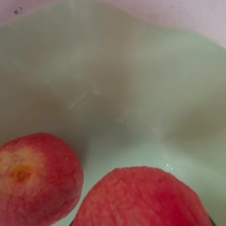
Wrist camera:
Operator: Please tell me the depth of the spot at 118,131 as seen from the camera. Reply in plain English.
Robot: The camera is 14.1 cm from the spot at 118,131.
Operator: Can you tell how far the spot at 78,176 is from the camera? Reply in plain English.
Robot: I'd estimate 12.8 cm.
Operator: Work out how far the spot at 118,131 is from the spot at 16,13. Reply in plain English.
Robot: I get 12.0 cm.
